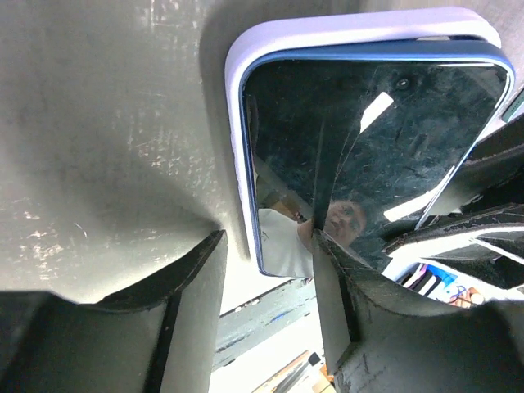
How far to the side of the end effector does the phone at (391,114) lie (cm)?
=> Right by 3.8 cm.
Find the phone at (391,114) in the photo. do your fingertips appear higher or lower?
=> Lower.
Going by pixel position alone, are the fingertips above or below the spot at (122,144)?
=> Below.
